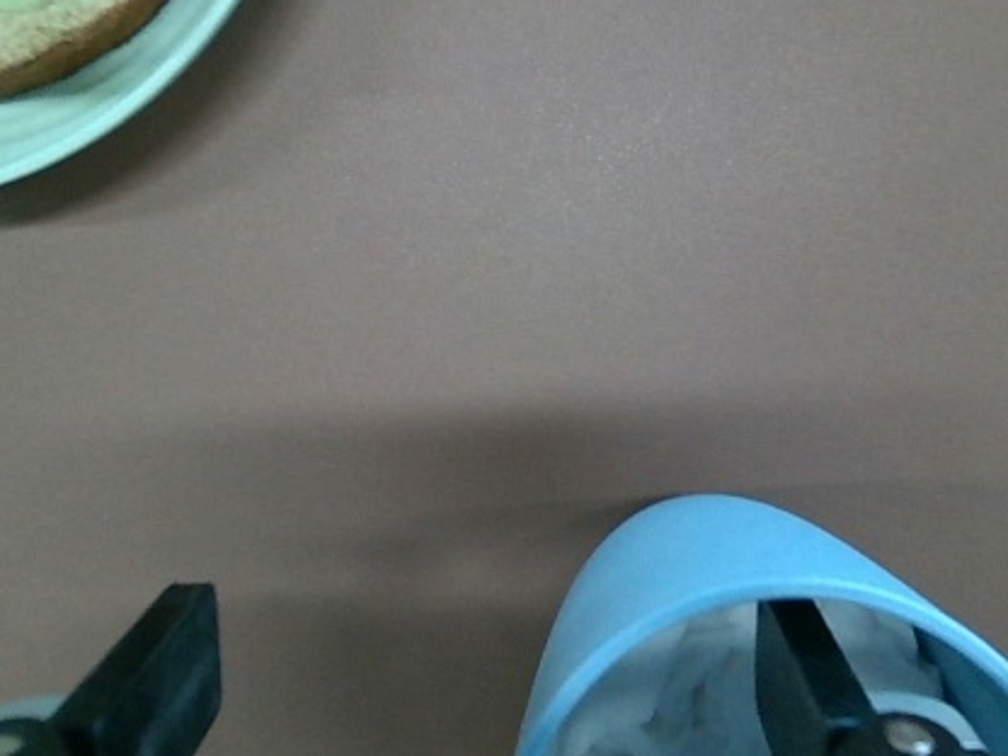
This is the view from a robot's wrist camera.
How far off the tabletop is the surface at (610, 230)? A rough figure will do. 0 inches.
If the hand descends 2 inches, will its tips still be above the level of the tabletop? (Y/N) Y.
